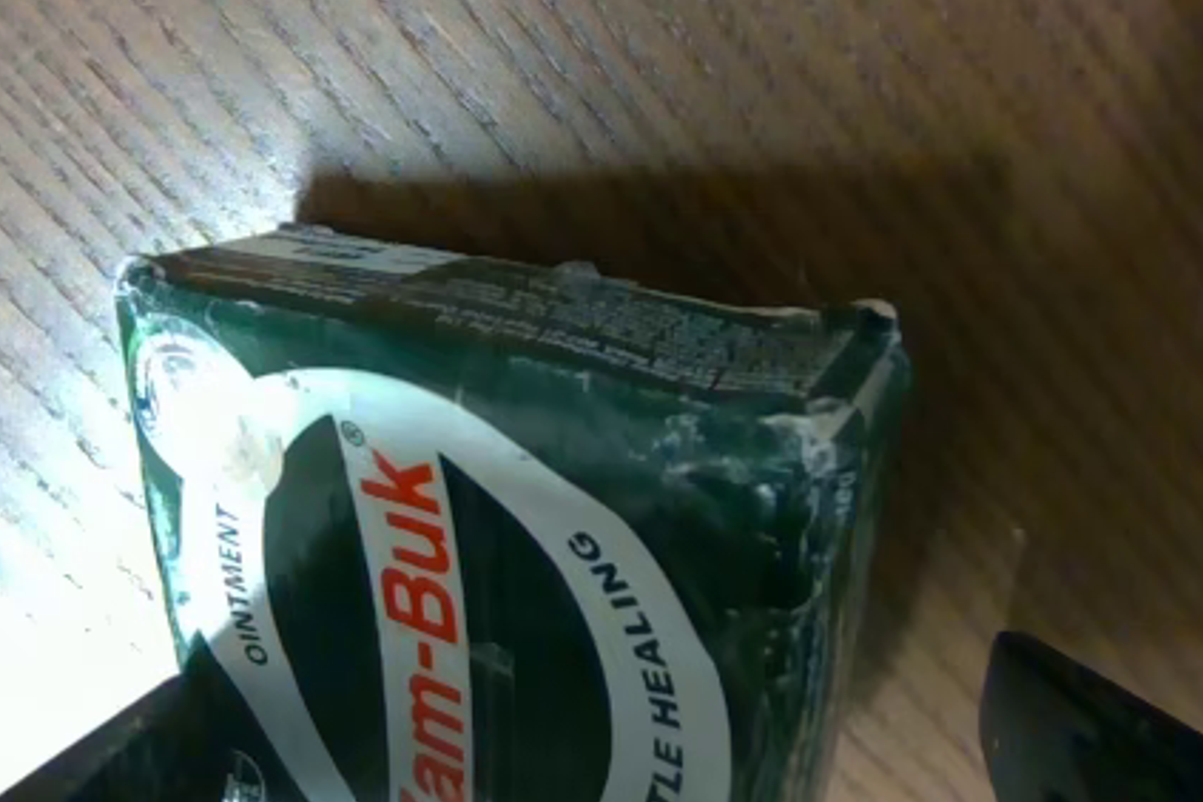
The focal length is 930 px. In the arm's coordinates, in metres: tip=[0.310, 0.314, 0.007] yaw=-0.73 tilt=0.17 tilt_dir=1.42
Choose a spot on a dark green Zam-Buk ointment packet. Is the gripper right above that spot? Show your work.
Dark green Zam-Buk ointment packet: at (516, 473)
Going straight down, the gripper lands at: (572, 738)
Gap right in the image ≈ -0.003 m
Gap up in the image ≈ 0.036 m
Image right, in the arm's axes = (cos(yaw), sin(yaw)) = (cos(-0.73), sin(-0.73)) = (0.745, -0.667)
Image up, in the arm's axes = (-sin(yaw), cos(yaw)) = (0.667, 0.745)
Move = gap right × image right + gap up × image up = -0.003 × (0.745, -0.667) + 0.036 × (0.667, 0.745) = (0.022, 0.029) m
Target = tip + move = (0.310, 0.314) + (0.022, 0.029) = (0.332, 0.343) m
Distance to move = √(0.022² + 0.029²) = 0.036 m
Lined up (within 0.02 m)? 0.036 ≥ 0.02, so no
